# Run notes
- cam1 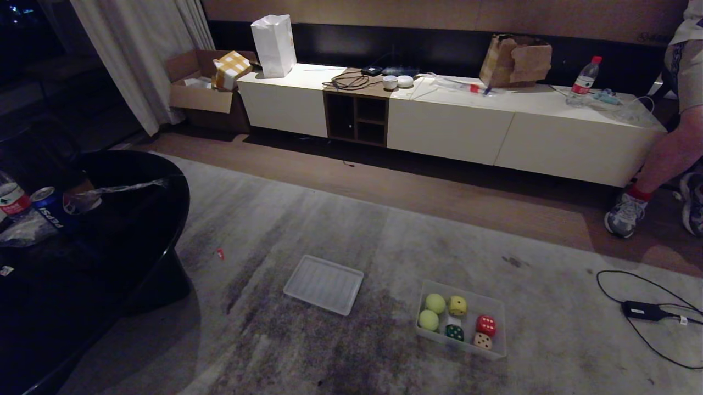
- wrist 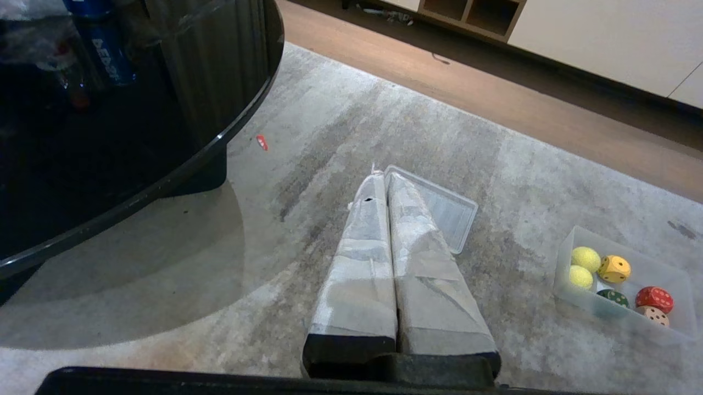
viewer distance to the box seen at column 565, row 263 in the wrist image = 0.83 meters
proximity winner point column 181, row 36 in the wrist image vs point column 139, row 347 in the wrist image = Point column 181, row 36 in the wrist image
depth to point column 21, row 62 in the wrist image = 0.46 meters
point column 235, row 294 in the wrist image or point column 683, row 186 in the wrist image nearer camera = Point column 235, row 294 in the wrist image
